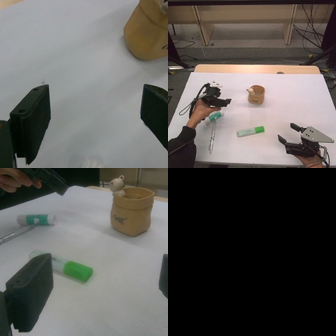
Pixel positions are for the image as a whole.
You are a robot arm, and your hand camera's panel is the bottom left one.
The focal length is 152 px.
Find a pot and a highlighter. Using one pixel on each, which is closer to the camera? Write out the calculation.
Pot: pixel (132, 210), depth ≈ 27.4 cm
Highlighter: pixel (66, 268), depth ≈ 23.2 cm
Depths: 23.2 < 27.4
Answer: highlighter
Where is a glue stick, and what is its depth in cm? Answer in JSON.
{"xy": [36, 220], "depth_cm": 37.0}
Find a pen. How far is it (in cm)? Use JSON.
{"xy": [0, 241], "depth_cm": 32.4}
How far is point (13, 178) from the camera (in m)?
0.311
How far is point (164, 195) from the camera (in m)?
1.550
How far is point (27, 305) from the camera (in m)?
0.066
